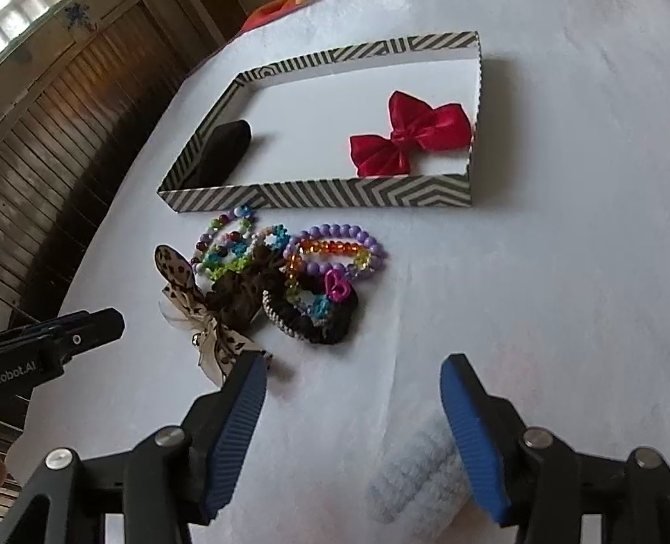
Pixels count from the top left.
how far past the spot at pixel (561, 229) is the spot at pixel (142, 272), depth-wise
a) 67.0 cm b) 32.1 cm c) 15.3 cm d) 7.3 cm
c
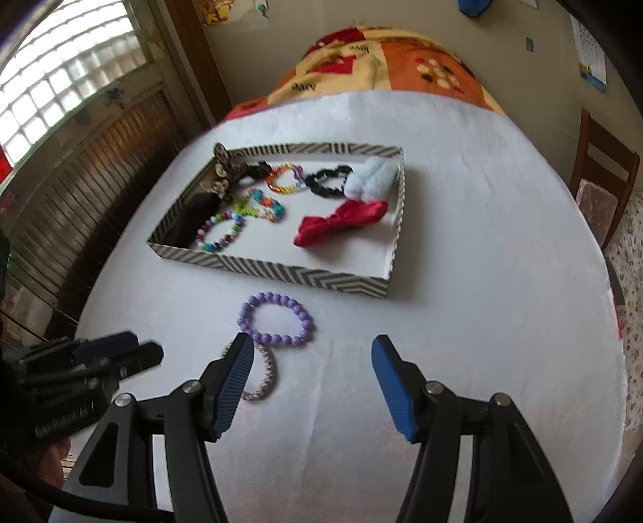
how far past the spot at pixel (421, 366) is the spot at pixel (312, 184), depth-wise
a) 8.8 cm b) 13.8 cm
b
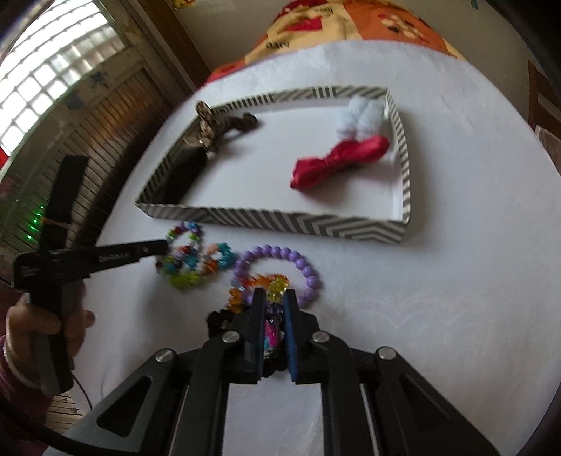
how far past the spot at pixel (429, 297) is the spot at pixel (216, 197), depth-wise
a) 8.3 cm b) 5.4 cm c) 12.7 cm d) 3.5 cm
c
